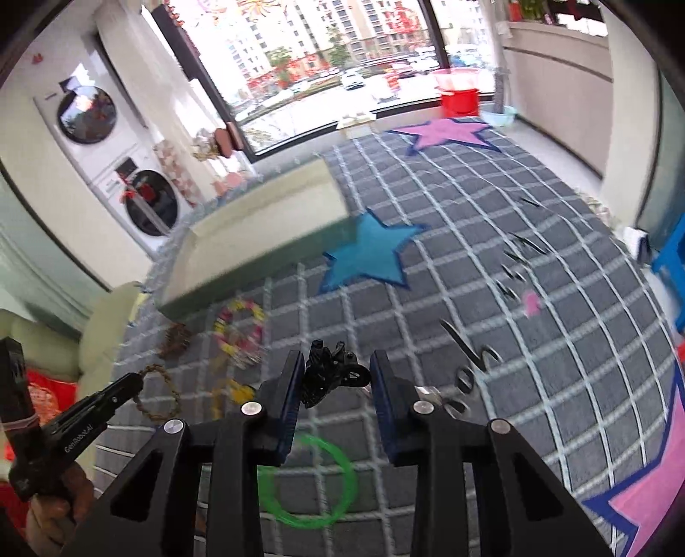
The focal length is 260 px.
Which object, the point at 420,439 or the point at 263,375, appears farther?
the point at 263,375

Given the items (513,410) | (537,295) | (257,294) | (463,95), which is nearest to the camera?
(513,410)

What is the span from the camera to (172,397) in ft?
0.813

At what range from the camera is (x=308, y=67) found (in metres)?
1.413

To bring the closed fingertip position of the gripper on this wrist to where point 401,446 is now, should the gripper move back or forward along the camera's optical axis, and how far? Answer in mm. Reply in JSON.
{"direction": "back", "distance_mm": 67}

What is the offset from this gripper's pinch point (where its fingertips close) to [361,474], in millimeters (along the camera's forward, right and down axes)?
(22, 17, 90)

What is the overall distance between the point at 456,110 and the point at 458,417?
1952mm

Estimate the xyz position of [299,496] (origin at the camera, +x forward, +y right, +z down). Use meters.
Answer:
(0.152, -0.027, 0.152)

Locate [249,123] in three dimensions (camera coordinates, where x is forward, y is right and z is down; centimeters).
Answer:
(174.6, -69.9, -138.1)

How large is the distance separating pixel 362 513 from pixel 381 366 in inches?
4.99

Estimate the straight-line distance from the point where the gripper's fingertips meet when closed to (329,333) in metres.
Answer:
0.103

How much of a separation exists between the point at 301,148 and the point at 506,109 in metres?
1.681

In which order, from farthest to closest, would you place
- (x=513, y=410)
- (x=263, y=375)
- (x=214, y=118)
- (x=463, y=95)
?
1. (x=214, y=118)
2. (x=463, y=95)
3. (x=263, y=375)
4. (x=513, y=410)

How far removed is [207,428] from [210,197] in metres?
2.210

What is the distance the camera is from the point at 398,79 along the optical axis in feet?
4.856

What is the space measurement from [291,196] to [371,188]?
0.137m

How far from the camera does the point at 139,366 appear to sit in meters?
0.304

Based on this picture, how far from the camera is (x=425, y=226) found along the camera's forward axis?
0.268m

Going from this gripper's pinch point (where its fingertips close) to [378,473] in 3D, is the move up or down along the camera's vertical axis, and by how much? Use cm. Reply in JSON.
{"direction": "down", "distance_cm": 8.7}

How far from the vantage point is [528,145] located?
1.138 meters

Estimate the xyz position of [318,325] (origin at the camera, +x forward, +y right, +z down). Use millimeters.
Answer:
(241, -15, 31)

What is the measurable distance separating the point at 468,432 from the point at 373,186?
0.344m

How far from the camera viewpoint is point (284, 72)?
1433 mm

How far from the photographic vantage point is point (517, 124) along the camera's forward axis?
1.310m

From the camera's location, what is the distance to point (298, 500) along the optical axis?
0.492ft

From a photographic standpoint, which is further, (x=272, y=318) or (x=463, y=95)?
(x=463, y=95)

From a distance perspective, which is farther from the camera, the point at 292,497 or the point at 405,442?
the point at 292,497
